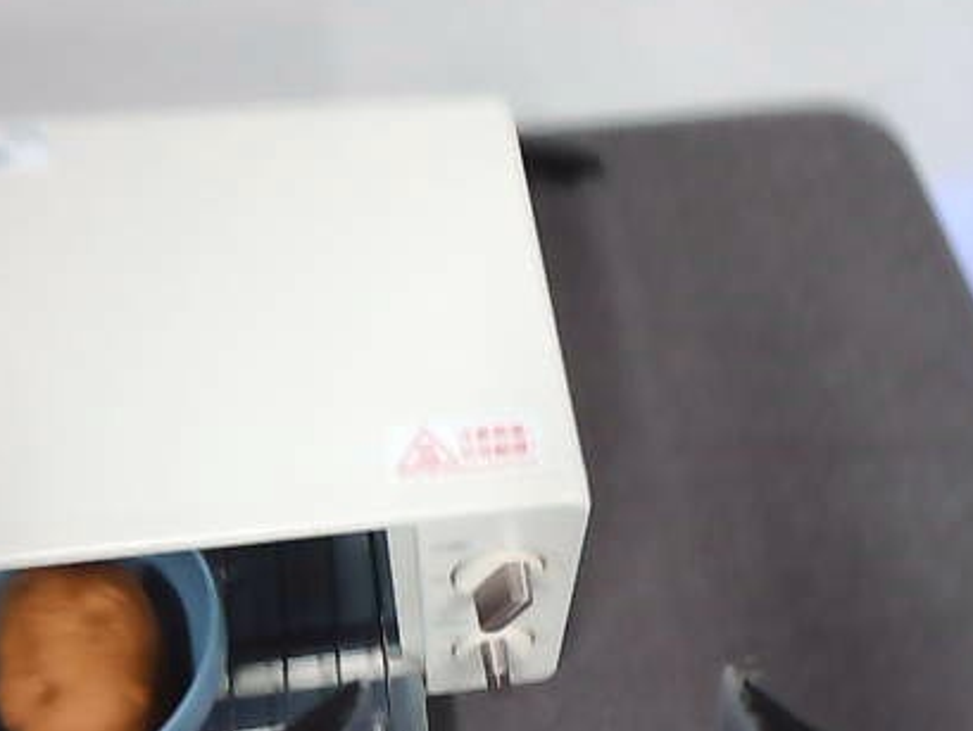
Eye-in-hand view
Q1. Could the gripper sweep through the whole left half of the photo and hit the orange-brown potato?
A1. yes

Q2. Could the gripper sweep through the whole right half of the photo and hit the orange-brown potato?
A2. no

